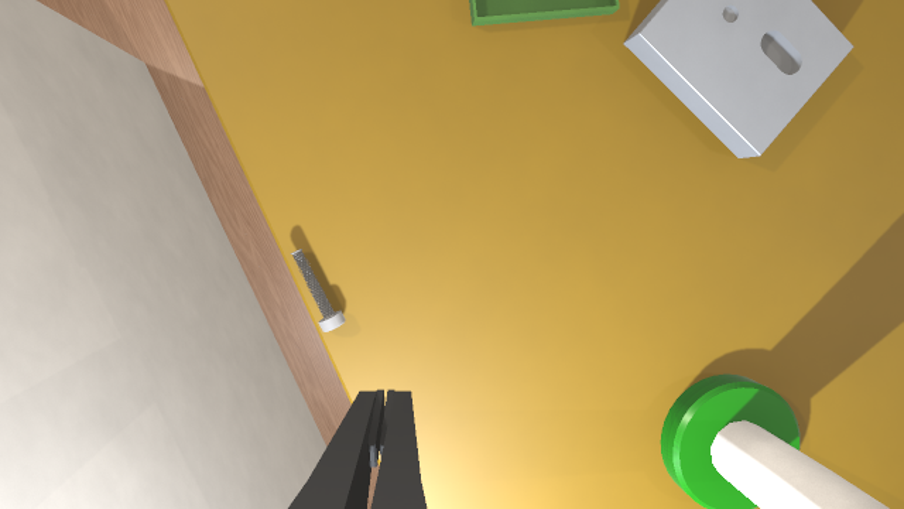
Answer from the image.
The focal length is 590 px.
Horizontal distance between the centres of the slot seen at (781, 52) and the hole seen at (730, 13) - 4.1 cm
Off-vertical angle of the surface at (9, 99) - 0 deg
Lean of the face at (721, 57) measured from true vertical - 90 deg
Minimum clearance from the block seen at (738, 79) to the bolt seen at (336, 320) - 23.7 cm
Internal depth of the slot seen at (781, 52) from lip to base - 0.9 cm
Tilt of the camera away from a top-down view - 9 deg
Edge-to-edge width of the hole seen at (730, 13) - 1.0 cm
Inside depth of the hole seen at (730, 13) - 0.4 cm
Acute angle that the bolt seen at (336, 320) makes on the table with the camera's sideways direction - 65 deg
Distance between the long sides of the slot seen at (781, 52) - 1.6 cm
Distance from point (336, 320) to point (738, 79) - 28.4 cm
